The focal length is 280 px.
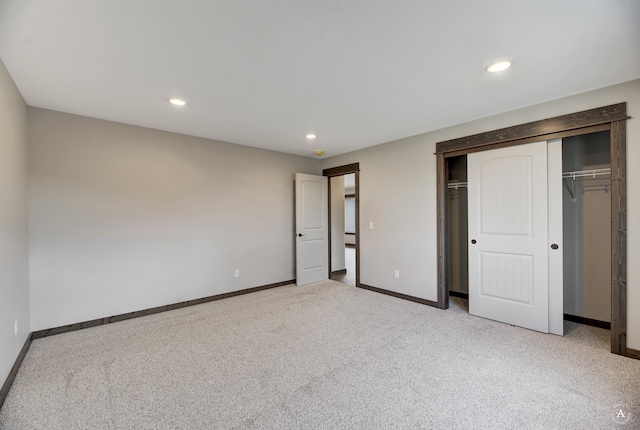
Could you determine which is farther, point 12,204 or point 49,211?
point 49,211

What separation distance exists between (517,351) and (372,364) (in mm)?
1370

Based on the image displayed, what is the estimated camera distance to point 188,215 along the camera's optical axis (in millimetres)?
3914

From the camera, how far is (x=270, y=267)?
4.79 m

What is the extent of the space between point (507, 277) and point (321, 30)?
3186 mm

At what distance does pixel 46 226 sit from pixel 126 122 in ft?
4.65

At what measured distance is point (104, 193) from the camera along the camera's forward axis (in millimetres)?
3266

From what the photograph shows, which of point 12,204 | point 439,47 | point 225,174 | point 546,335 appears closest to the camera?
point 439,47

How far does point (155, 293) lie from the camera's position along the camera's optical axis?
3.63 meters

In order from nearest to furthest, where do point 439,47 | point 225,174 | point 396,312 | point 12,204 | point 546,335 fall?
point 439,47, point 12,204, point 546,335, point 396,312, point 225,174

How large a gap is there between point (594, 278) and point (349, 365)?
2.93 meters

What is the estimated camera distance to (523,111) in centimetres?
299

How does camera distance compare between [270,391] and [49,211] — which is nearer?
[270,391]

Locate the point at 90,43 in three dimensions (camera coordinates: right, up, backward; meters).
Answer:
(-1.51, 1.13, -1.83)

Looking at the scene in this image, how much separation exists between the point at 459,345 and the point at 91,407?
2962 mm

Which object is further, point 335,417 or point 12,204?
point 12,204

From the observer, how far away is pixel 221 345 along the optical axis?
2.70m

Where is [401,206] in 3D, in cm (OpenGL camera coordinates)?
(122, 13, -416)

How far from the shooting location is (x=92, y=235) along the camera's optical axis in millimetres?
3195

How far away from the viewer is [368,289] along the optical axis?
4.64 meters

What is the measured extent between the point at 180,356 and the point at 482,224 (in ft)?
11.6

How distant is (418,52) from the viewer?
1953mm

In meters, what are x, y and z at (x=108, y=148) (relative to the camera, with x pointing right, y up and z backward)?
(-2.50, 0.78, -3.29)
